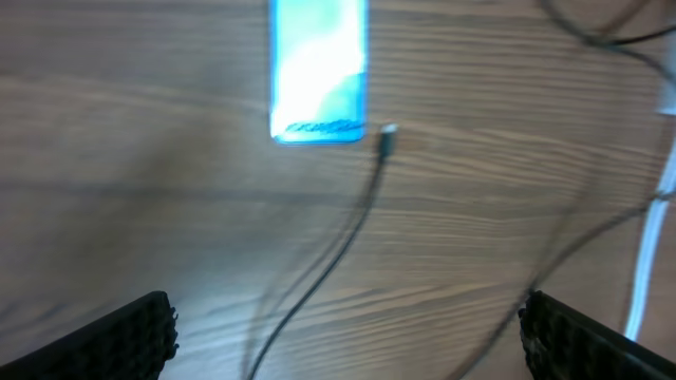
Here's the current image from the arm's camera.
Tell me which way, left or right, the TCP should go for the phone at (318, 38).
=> left
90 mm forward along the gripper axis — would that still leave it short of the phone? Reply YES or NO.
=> YES
